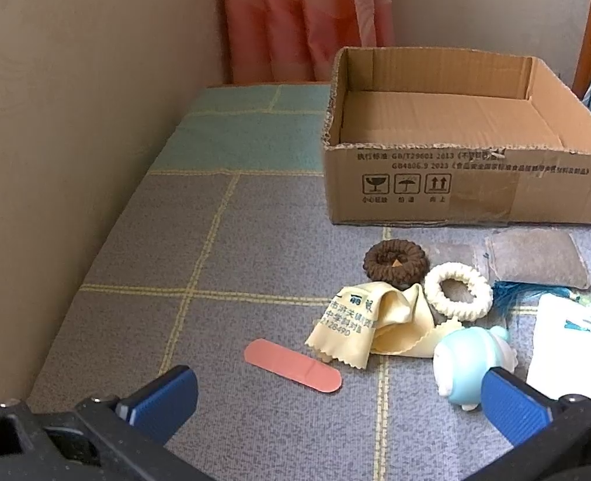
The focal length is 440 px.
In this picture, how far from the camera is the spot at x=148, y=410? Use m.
Looks like 0.11 m.

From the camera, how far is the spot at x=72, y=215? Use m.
The depth is 0.35 m.

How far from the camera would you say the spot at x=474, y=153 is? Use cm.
It's roughly 30 cm from the lens.

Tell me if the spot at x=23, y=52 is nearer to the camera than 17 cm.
Nope.

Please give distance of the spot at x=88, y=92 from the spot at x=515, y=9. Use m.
Approximately 1.16 m.

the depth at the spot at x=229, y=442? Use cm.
Roughly 24 cm from the viewpoint.

